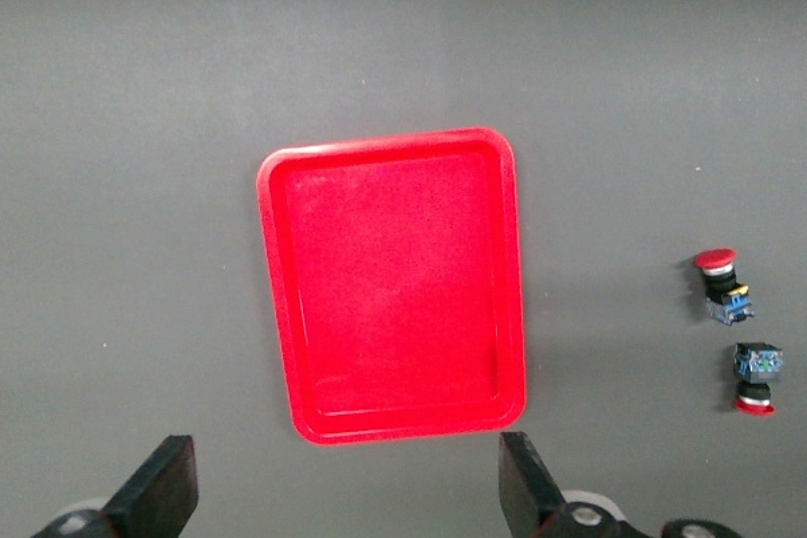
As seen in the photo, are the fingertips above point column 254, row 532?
Yes.
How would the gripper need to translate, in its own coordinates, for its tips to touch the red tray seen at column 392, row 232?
Right 20mm, up 69mm, forward 414mm.
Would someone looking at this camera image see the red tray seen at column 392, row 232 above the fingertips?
Yes.
